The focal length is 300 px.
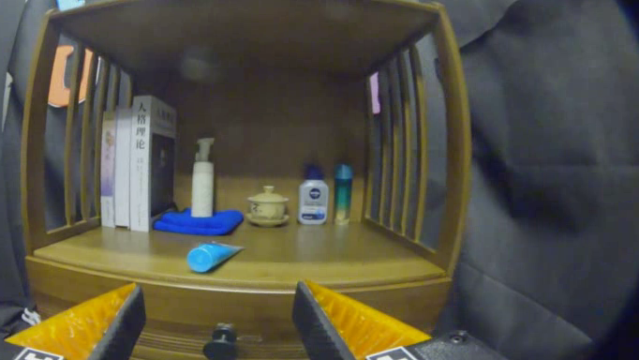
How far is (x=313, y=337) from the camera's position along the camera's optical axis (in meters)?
0.114

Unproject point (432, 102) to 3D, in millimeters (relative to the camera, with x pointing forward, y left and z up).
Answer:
(908, -387, 272)

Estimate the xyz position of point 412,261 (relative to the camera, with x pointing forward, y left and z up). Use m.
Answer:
(0.384, -0.134, -0.122)

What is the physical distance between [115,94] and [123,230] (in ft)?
0.977

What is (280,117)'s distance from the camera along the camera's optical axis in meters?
0.632

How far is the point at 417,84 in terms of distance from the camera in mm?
442

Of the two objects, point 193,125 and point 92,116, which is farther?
point 193,125

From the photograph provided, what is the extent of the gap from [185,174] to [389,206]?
423 mm

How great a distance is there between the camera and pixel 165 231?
454 millimetres

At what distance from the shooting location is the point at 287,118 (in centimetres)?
63.5

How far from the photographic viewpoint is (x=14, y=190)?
2.153 ft

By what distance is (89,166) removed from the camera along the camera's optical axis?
0.401 metres

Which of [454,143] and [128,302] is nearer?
[128,302]

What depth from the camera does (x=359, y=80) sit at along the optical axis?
66.2 centimetres

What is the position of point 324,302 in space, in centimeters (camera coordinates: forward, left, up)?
(13.1, -0.6, -6.5)

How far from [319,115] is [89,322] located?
618mm

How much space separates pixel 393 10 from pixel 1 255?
1367 millimetres

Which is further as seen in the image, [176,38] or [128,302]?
[176,38]

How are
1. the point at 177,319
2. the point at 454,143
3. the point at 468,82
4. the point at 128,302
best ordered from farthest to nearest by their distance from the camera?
the point at 468,82, the point at 454,143, the point at 177,319, the point at 128,302

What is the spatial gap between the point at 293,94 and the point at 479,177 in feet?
2.250

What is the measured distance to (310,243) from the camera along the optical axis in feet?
1.541

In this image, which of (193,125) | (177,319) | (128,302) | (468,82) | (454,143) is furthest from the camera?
(468,82)

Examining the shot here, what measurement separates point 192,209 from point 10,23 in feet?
3.951
